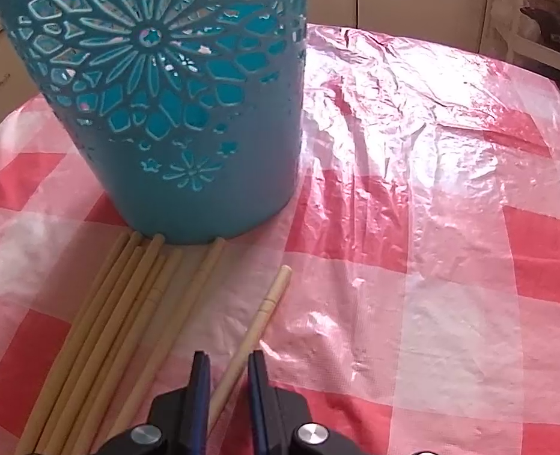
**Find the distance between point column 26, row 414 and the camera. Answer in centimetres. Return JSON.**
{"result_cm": 10.9}

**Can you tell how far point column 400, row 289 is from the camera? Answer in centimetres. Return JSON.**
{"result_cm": 14.4}

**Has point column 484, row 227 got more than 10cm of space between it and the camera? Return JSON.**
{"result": true}

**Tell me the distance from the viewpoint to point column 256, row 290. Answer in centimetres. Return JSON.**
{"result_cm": 14.7}

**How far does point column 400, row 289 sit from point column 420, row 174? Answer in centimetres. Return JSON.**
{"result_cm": 7.5}

